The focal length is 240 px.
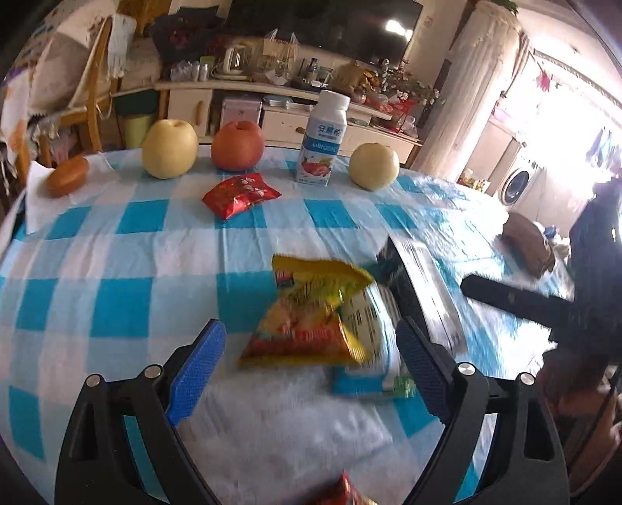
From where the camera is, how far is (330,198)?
316 millimetres

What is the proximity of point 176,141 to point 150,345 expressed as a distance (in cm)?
22.5

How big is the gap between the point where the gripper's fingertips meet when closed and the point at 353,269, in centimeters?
5.2

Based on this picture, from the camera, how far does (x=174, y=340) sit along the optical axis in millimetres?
139

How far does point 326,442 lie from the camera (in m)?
0.10

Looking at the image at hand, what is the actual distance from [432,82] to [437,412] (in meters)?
2.12

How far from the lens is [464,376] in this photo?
62mm

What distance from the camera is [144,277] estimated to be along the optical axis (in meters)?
0.16

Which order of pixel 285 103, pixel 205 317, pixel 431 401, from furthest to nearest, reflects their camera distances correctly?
pixel 285 103
pixel 205 317
pixel 431 401

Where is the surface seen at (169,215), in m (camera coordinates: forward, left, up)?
(0.216, 0.149, 0.044)

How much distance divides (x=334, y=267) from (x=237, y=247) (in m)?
0.10

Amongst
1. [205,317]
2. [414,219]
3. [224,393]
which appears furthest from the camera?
[414,219]

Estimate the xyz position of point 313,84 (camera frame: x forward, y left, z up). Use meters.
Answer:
(1.130, -0.004, 1.005)

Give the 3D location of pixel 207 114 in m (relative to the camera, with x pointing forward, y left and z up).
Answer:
(1.025, 0.558, 0.766)

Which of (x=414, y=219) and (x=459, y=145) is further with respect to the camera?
(x=459, y=145)

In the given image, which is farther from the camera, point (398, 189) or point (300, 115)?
point (300, 115)

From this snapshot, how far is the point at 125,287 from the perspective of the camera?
149 mm

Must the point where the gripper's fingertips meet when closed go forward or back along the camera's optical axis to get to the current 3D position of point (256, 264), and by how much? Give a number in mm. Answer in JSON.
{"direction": "forward", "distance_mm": 75}

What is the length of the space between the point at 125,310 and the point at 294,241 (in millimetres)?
169

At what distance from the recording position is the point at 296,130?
4.060ft

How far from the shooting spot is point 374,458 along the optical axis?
0.11m

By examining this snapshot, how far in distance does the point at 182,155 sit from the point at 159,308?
7.49 inches

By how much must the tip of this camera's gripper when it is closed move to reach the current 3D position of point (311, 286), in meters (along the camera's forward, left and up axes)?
(0.036, 0.001, 0.015)

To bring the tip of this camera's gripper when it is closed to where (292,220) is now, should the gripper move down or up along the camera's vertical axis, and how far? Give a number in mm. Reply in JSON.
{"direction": "up", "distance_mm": 76}

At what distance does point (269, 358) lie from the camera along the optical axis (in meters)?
0.13

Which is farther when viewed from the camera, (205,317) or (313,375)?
(205,317)

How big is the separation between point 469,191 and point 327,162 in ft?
1.79
